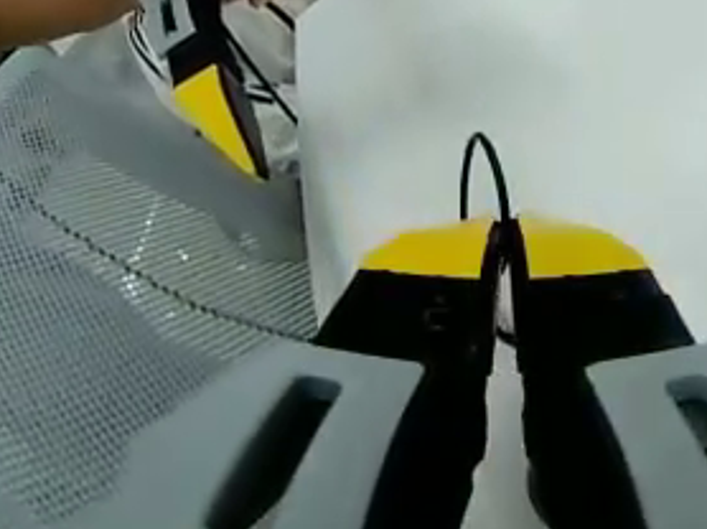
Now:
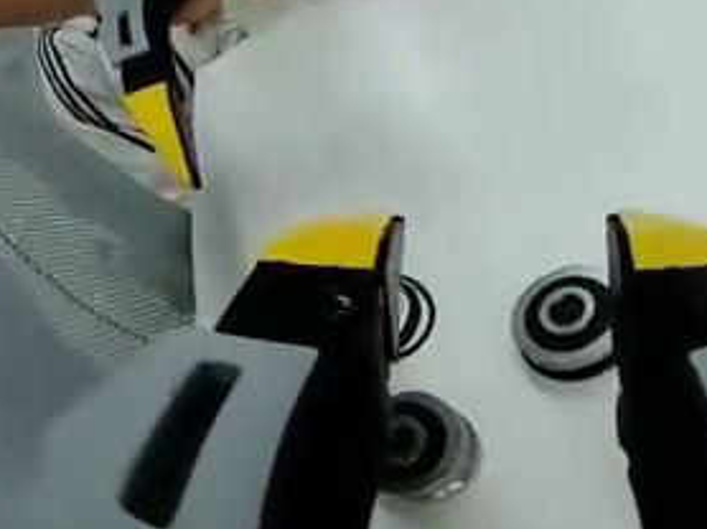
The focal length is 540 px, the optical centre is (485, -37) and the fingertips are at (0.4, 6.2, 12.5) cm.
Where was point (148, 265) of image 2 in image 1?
[254, 240]
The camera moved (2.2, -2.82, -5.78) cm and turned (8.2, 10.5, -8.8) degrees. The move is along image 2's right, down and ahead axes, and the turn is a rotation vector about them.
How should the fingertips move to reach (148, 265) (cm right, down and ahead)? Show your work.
Same point in image 1: (254, 240)
Lens distortion: too large to triangulate
Depth ≈ 23.8 cm
Right of the camera ≈ -20.2 cm
Down from the camera ≈ 18.1 cm
Offset = (right, down, depth) - fingertips = (-20.2, 18.1, 23.8) - (0.4, 6.2, 12.5) = (-20.6, 11.9, 11.3) cm
Would the fingertips close on that exact spot? no
